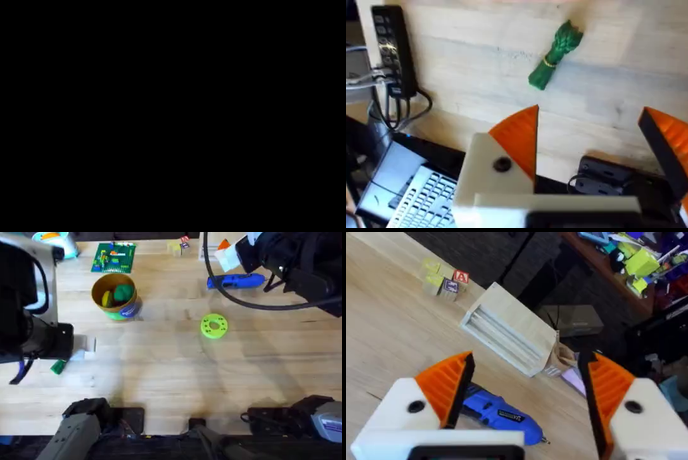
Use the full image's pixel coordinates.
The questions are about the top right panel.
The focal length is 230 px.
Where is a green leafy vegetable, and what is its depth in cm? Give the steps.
Location: (555, 54)
Endpoints: (533, 86), (575, 27)
Apparent size = √((575 - 533)² + (86 - 27)²) = 72 px
True size ≈ 9.6 cm
Distance from the camera = focal length × true size / apparent size = 230 × 9.6 / 72 = 30.7 cm
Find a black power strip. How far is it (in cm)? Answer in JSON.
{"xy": [393, 51], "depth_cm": 41.8}
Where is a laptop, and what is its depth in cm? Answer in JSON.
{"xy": [405, 189], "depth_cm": 53.1}
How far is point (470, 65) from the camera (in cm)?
39.3
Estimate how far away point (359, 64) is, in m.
0.51
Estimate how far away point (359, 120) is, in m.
0.73
